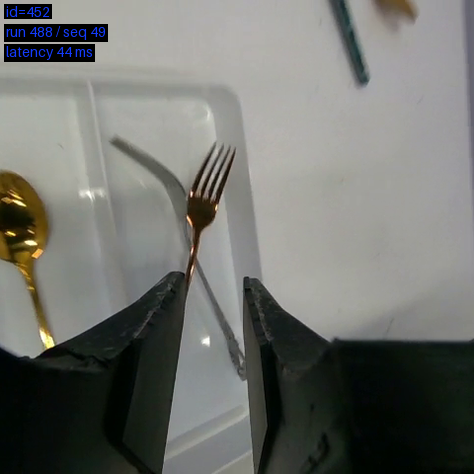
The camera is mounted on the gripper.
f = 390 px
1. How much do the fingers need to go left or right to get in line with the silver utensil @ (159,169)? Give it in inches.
Left 1.7in.
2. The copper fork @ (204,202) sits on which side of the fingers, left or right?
Left.
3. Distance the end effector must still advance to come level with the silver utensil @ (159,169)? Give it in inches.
Approximately 5.1in.
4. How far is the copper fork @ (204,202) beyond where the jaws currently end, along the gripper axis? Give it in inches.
Approximately 4.4in.
